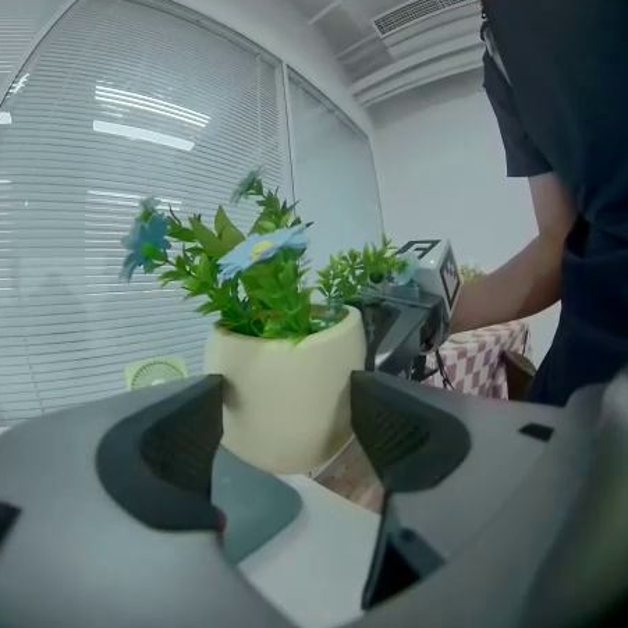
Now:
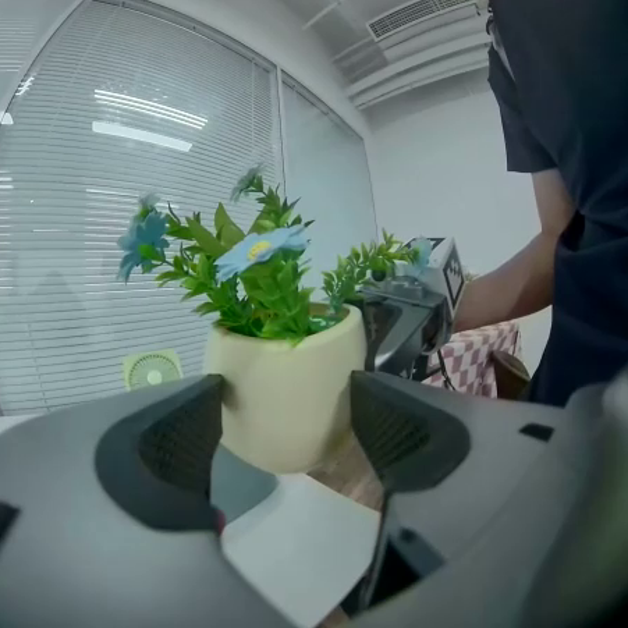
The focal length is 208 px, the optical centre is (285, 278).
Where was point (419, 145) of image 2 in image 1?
[425, 144]
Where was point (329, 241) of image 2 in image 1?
[332, 242]
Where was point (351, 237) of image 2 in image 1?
[353, 238]
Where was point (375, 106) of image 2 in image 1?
[379, 104]
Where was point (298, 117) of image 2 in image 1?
[304, 114]
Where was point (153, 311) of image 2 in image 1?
[156, 314]
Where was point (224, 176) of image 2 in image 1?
[227, 175]
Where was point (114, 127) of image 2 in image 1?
[115, 125]
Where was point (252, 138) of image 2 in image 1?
[258, 134]
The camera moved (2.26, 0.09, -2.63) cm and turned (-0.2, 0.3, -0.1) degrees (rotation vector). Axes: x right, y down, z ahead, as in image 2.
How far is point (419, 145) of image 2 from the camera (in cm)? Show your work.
In image 1: (425, 144)
Lens distortion: too large to triangulate
Depth ≈ 112.9 cm
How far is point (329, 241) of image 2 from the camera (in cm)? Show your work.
In image 1: (332, 242)
Lens distortion: small
Without the rotation = (332, 242) rotated by (0.2, -0.3, 0.1) degrees = (331, 241)
Shift in x = 331 − 329 = 2 px, too small to triangulate
Depth ≈ 93.1 cm
